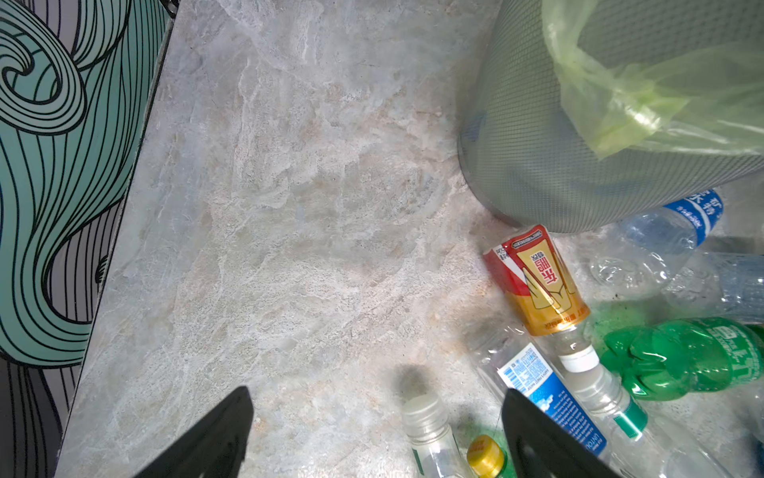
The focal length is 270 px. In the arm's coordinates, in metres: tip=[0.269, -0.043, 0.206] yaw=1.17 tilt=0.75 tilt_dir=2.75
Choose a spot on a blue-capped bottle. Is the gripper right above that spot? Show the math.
Blue-capped bottle: at (648, 244)
Spot straight below the gripper: (376, 353)
Offset right in the image ≈ 0.271 m
Offset up in the image ≈ 0.095 m
Image right, in the arm's axes = (cos(yaw), sin(yaw)) = (cos(1.17), sin(1.17)) = (0.390, 0.921)
Image up, in the arm's axes = (-sin(yaw), cos(yaw)) = (-0.921, 0.390)
Move = offset right × image right + offset up × image up = 0.271 × (0.390, 0.921) + 0.095 × (-0.921, 0.390) = (0.018, 0.287) m
Target = tip + move = (0.269, -0.043) + (0.018, 0.287) = (0.287, 0.244) m
Distance to move = √(0.018² + 0.287²) = 0.288 m
Lined up (within 0.02 m)? 0.288 ≥ 0.02, so no
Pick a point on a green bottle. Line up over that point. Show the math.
Green bottle: at (672, 359)
Spot straight below the gripper: (376, 353)
Offset right in the image ≈ 0.261 m
Offset up in the image ≈ -0.003 m
Image right, in the arm's axes = (cos(yaw), sin(yaw)) = (cos(1.17), sin(1.17)) = (0.390, 0.921)
Image up, in the arm's axes = (-sin(yaw), cos(yaw)) = (-0.921, 0.390)
Move = offset right × image right + offset up × image up = 0.261 × (0.390, 0.921) + (-0.003) × (-0.921, 0.390) = (0.105, 0.239) m
Target = tip + move = (0.269, -0.043) + (0.105, 0.239) = (0.374, 0.196) m
Distance to move = √(0.105² + 0.239²) = 0.261 m
Lined up already (within 0.02 m)? 0.261 ≥ 0.02, so no
